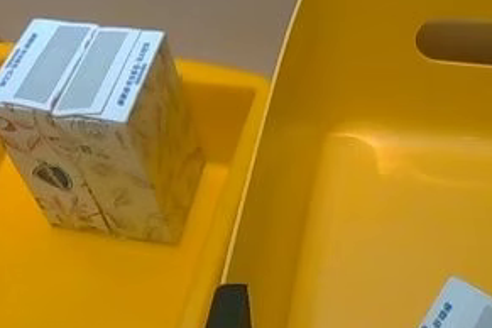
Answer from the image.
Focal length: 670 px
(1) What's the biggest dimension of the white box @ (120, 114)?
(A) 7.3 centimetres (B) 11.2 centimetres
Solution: B
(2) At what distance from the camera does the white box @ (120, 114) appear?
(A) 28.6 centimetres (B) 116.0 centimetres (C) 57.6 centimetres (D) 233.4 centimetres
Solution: A
